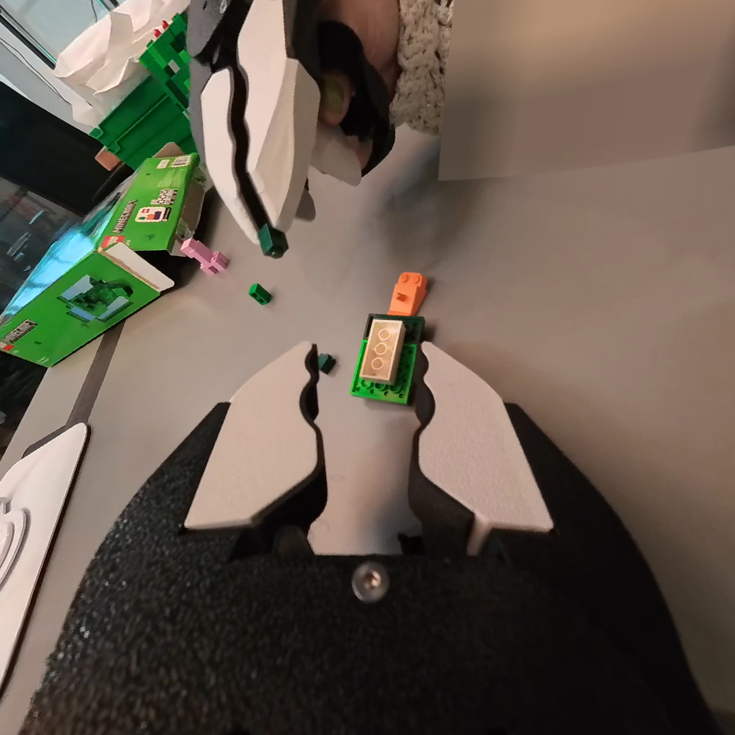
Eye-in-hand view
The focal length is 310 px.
Prompt: I want to know how far the point at column 381, row 600 is from the camera. (in centimetres) Answer in a sentence.
Response: The camera sees the point at column 381, row 600 at a depth of 4.8 centimetres.

Prompt: Check which of the point at column 41, row 623 and the point at column 102, row 297 is farther from the camera. Answer in a sentence.
Response: Looking at the point at column 41, row 623 and the point at column 102, row 297, the one further back is the point at column 102, row 297.

Prompt: Checking: how far is the point at column 732, row 394 from my camera right now? (in centimetres) Answer in a sentence.
Response: The distance between the lens and the point at column 732, row 394 is 10.4 centimetres.

Prompt: Depth of the point at column 647, row 240 minus depth of the point at column 296, row 184? (in centimetres) Answer in a sentence.
Response: From the viewpoint, the point at column 647, row 240 is farther than the point at column 296, row 184 by approximately 2.1 centimetres.

Prompt: how far away is the point at column 173, row 250 from the camera in this shot
(in centimetres) Answer in a sentence.
Response: As far as I can tell, the point at column 173, row 250 is 35.2 centimetres from the camera.

